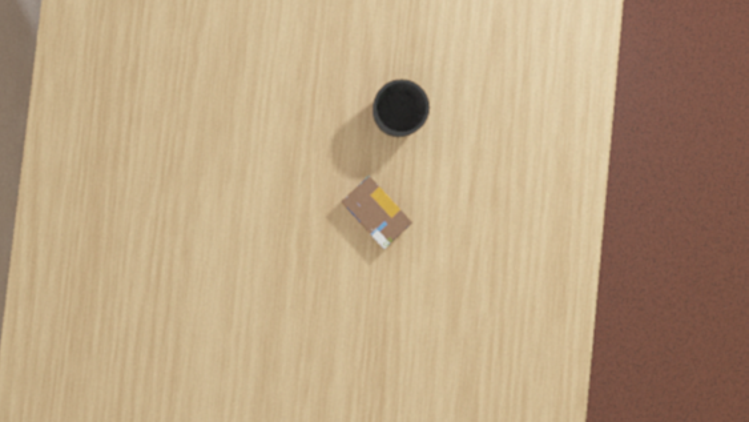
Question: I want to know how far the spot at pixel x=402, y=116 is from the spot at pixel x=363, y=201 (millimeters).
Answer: 97

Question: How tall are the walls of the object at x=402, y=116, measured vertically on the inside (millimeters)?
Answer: 45

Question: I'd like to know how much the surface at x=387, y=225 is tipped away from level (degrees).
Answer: 0

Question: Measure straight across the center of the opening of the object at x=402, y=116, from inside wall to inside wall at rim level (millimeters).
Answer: 48

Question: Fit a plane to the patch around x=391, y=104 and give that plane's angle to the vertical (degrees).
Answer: 89

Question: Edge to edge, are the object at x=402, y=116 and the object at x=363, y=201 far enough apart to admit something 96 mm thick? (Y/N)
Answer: N

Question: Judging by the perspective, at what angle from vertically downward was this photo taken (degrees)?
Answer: 4

